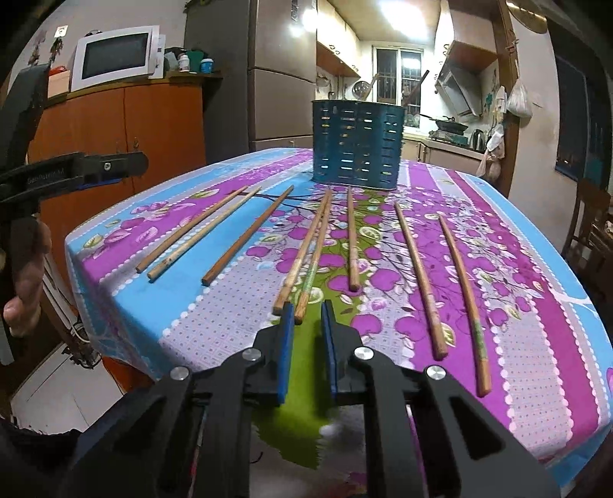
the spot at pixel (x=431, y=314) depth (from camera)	127 mm
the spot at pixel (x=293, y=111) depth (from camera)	1082 mm
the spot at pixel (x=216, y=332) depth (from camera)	122 mm
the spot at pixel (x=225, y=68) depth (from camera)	812 mm
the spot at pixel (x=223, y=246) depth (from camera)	205 mm
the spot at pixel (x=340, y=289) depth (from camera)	156 mm
